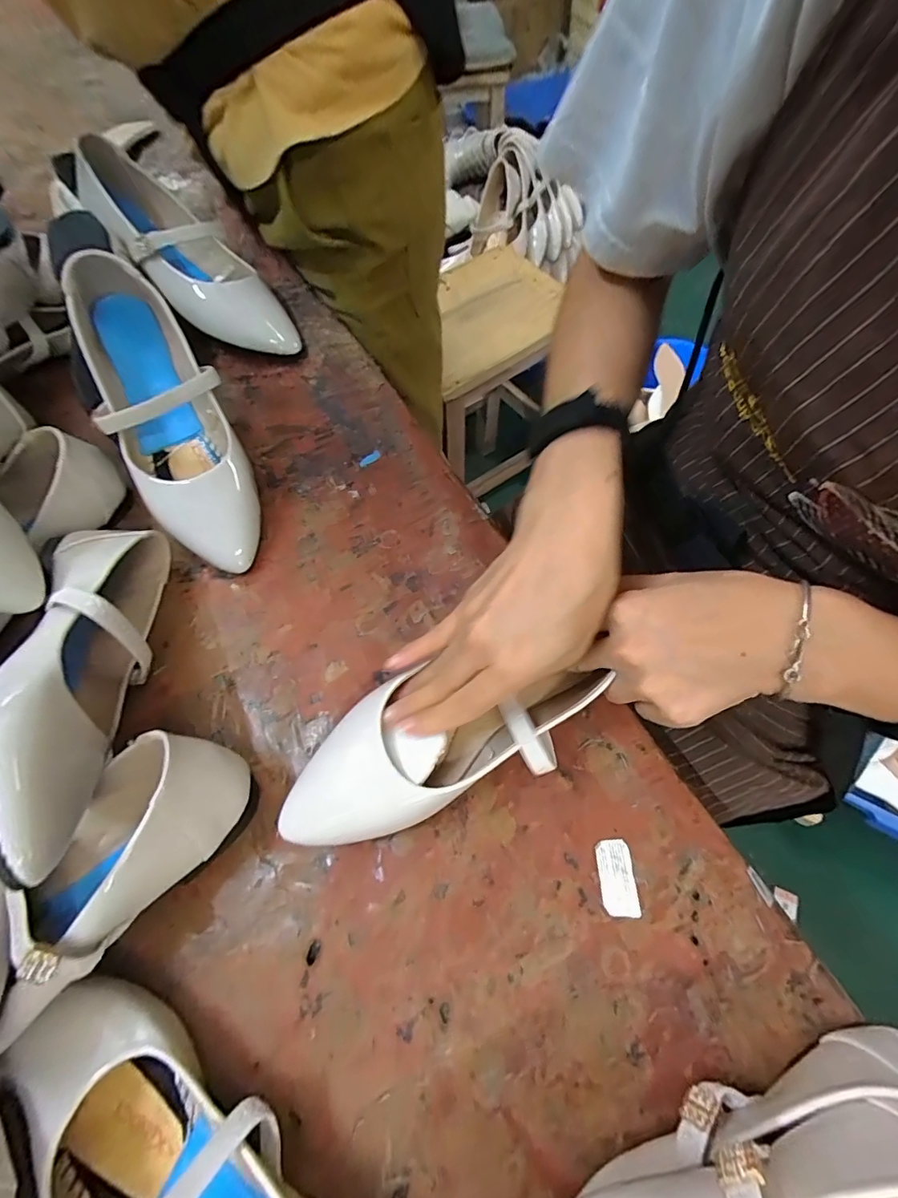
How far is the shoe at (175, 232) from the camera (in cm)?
46.1
